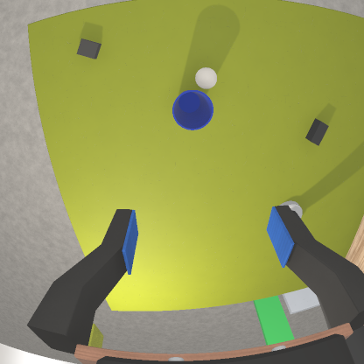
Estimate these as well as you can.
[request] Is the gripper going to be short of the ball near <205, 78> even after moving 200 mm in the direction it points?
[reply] Yes
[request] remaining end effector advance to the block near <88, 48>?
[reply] Roughly 352 mm
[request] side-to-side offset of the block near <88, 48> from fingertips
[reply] Left 192 mm
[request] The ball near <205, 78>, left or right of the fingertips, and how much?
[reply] Right 35 mm
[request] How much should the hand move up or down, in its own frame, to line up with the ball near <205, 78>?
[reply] Up 50 mm
